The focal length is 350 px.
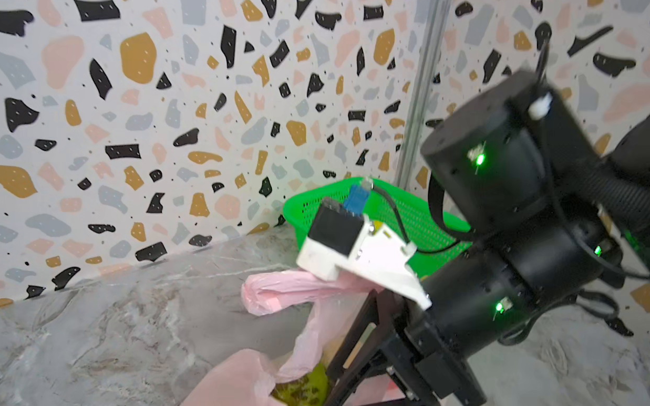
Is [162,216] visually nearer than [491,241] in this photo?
No

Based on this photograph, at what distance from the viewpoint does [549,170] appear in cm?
20.1

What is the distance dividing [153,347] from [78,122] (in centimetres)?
33.7

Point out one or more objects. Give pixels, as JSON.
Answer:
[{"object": "bumpy green fruit", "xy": [300, 389]}]

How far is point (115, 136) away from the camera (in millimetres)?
565

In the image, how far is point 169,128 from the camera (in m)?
0.614

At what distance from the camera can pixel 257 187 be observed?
2.508 ft

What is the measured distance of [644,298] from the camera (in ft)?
2.104

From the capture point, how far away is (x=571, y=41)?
691mm

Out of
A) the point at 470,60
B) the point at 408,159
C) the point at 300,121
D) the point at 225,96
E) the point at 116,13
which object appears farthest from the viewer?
the point at 408,159

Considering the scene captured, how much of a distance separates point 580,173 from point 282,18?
58.9 cm

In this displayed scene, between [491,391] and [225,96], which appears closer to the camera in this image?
[491,391]

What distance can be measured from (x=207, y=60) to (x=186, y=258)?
1.091 ft

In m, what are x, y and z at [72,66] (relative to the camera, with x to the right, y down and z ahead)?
(-0.359, -0.177, 0.503)

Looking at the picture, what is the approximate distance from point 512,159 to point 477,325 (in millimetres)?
94

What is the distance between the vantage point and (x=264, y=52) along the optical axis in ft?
2.203

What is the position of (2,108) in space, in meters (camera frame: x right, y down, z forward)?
(-0.441, -0.119, 0.469)

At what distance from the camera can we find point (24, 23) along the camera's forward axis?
460 millimetres
